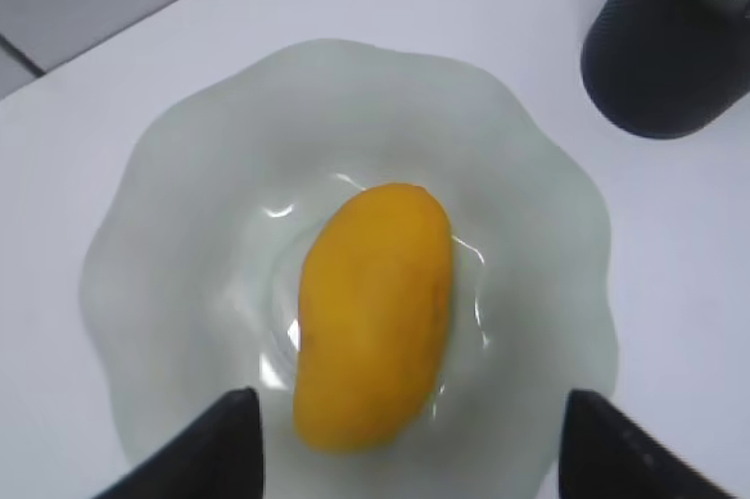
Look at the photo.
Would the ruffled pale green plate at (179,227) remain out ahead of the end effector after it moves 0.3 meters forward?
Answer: No
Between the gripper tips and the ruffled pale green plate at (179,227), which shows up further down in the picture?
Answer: The gripper tips
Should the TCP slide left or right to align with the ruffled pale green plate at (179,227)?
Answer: Left!
